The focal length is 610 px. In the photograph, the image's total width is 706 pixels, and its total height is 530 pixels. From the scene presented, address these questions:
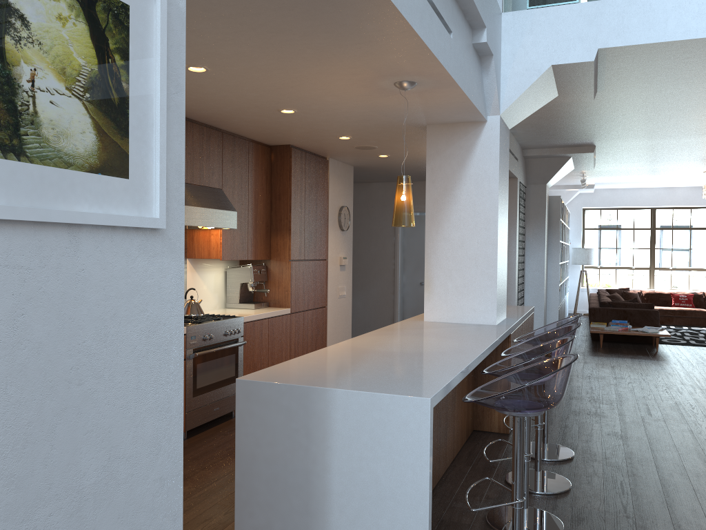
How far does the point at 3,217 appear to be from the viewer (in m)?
0.89

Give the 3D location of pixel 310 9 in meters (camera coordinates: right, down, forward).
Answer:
(-0.19, -1.12, 2.69)

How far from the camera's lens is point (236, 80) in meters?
3.83

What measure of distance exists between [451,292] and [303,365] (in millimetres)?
2243

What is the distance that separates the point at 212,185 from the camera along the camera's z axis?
524 cm

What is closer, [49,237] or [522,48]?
[49,237]

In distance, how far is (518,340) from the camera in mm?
4503

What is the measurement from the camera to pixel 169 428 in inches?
50.3

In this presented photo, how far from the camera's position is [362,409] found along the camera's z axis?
2537 millimetres

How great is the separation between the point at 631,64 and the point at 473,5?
6.27 ft

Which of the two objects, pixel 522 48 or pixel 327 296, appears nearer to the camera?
pixel 522 48

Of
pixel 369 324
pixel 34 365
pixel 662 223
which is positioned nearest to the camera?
pixel 34 365

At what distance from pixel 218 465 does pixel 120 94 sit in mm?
3433

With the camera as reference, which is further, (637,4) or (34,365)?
(637,4)

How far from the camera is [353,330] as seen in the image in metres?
9.59

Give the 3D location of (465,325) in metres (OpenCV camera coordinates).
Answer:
(0.89, 0.48, 4.88)

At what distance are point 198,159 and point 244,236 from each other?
948 mm

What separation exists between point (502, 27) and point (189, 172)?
276 cm

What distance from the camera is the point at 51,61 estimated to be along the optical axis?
38.2 inches

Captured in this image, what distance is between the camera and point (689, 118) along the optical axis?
692cm

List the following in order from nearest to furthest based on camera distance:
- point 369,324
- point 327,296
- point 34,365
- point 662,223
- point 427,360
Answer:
point 34,365 → point 427,360 → point 327,296 → point 369,324 → point 662,223

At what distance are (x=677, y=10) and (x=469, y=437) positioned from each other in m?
3.51

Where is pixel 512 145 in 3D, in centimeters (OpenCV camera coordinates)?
(210, -156, 804)
